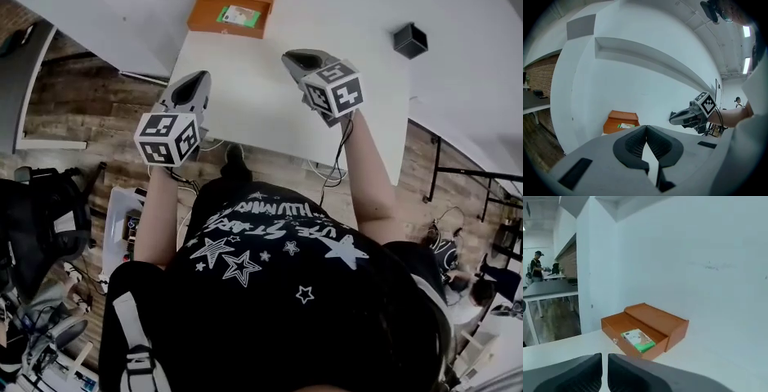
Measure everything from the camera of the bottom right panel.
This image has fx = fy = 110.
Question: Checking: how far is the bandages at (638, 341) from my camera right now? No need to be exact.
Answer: about 39 cm

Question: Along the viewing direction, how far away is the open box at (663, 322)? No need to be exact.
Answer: about 48 cm

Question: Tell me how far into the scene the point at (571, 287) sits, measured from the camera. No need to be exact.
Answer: about 137 cm

